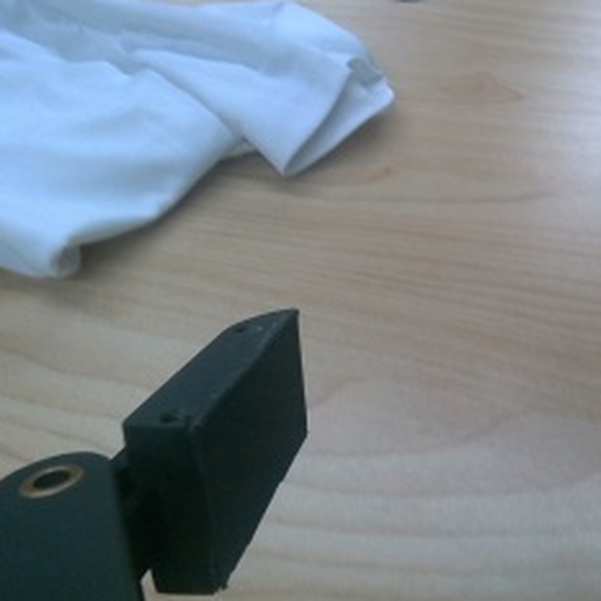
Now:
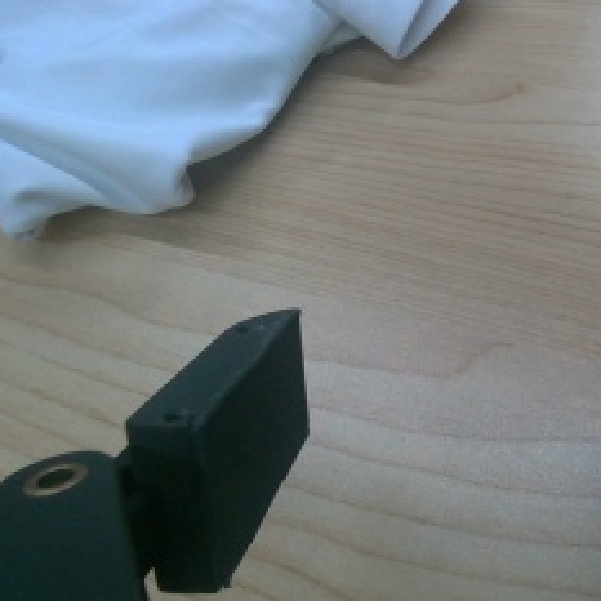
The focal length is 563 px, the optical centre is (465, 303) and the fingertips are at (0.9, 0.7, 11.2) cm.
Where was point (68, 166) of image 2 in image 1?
out of view
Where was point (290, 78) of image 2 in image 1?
[188, 179]
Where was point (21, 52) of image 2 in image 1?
out of view
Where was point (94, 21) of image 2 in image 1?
[23, 117]
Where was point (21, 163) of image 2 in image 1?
out of view
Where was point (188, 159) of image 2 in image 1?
[80, 238]
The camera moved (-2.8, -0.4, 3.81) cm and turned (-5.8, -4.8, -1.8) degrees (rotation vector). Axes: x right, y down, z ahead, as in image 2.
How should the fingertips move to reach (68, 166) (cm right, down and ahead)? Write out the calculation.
In image 1: out of view, so can't triangulate
Estimated depth ≈ 16.1 cm
Right of the camera ≈ -11.5 cm
Down from the camera ≈ -4.0 cm
From the fingertips = (right, down, depth) - fingertips = (-11.5, -4.0, 16.1) - (0.9, 0.7, 11.2) = (-12.4, -4.7, 4.9) cm
If I closed now, would that point be between the fingertips? no
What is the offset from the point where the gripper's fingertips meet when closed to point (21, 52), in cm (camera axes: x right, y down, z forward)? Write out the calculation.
In image 1: out of view, so can't triangulate
Estimated depth ≈ 17.3 cm
Right of the camera ≈ -13.8 cm
Down from the camera ≈ -7.8 cm
From the fingertips = (right, down, depth) - fingertips = (-13.8, -7.8, 17.3) - (0.9, 0.7, 11.2) = (-14.7, -8.5, 6.1) cm
If I closed now, would that point be between the fingertips? no
